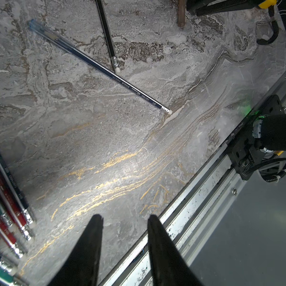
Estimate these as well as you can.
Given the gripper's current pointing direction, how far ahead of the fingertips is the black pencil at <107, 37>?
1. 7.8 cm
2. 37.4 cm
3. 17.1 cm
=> 3
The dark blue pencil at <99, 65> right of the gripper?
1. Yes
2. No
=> 2
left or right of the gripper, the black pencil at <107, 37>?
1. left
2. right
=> 1
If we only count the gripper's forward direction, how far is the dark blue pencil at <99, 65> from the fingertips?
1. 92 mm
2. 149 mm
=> 2
